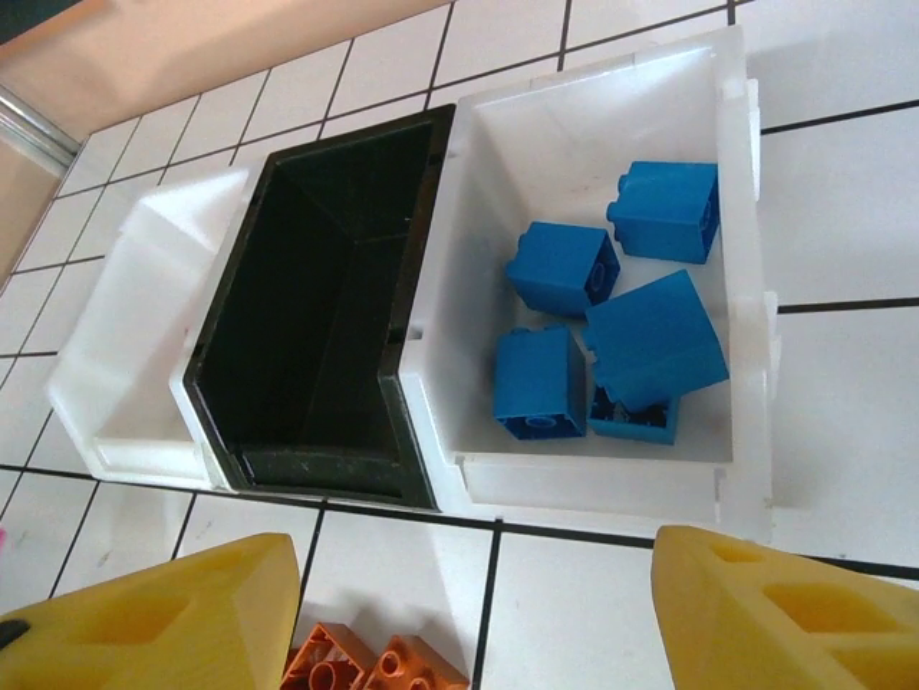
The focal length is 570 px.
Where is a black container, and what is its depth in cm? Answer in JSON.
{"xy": [292, 377], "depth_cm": 31.4}
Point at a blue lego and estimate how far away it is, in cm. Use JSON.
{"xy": [665, 214], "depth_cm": 24.1}
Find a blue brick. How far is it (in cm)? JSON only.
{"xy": [540, 373], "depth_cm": 23.1}
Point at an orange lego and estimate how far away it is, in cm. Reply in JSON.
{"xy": [409, 664], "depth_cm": 22.1}
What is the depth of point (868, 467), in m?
0.20
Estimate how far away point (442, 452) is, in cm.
21.6
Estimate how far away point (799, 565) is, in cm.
7.4
